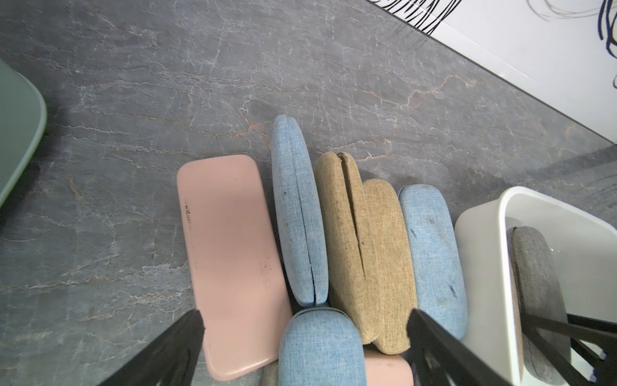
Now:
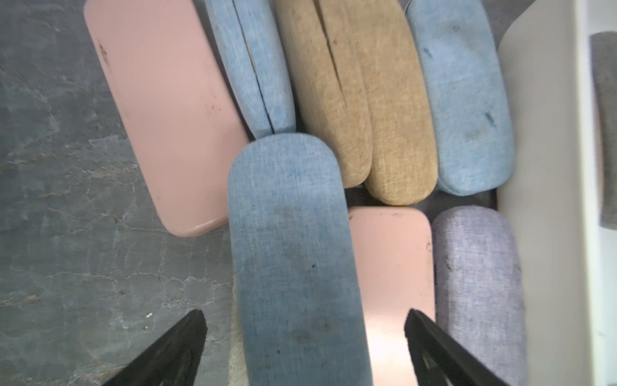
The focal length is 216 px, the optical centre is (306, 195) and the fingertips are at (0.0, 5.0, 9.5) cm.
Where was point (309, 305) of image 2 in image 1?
out of view
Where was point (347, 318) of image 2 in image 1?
out of view
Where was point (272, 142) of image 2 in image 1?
[319, 324]
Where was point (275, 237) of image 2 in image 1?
out of view
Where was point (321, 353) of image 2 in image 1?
out of view
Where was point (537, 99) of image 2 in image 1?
[480, 281]
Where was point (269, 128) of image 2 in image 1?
[312, 302]
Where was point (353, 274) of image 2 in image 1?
out of view
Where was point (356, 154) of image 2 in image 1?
[372, 330]
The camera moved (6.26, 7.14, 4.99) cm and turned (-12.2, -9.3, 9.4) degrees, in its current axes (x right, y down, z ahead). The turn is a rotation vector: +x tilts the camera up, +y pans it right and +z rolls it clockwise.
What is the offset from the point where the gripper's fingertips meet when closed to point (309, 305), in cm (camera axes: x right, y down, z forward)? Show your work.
In image 1: out of view, so can't triangulate
Depth by eye ~ 9.9 cm
Right of the camera ~ 0.1 cm
Down from the camera ~ 4.7 cm
From the fingertips = (right, down, depth) - fingertips = (0.1, 4.7, 9.9) - (0.0, 5.0, 9.5) = (0.1, -0.3, 0.4) cm
Between the fingers? maybe
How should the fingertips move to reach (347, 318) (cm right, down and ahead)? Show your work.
In image 1: out of view, so can't triangulate
Depth by eye ~ 10.1 cm
Right of the camera ~ 1.9 cm
Down from the camera ~ 5.4 cm
From the fingertips = (right, down, depth) - fingertips = (1.9, 5.4, 10.1) - (0.0, 5.0, 9.5) = (1.9, 0.4, 0.6) cm
Between the fingers? yes
